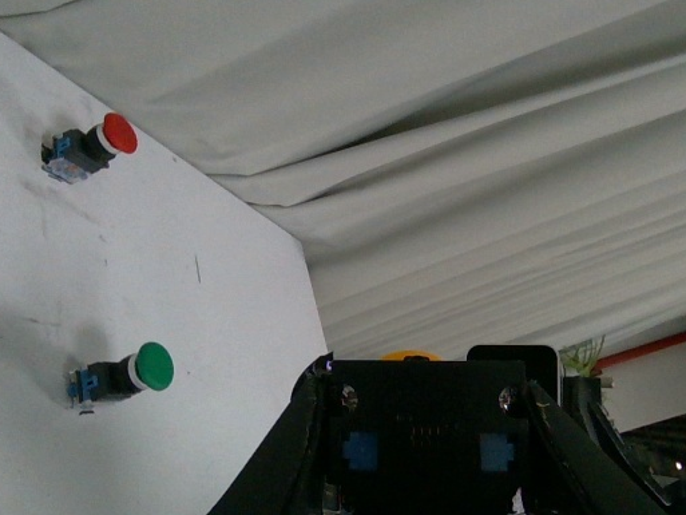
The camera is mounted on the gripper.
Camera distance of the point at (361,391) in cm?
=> 8.9 cm
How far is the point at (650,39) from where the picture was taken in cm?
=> 66.2 cm
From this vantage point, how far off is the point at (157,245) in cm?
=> 59.5 cm
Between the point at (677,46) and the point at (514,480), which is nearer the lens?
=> the point at (514,480)
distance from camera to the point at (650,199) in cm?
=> 109.5 cm
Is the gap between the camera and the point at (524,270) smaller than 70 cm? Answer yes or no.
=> no
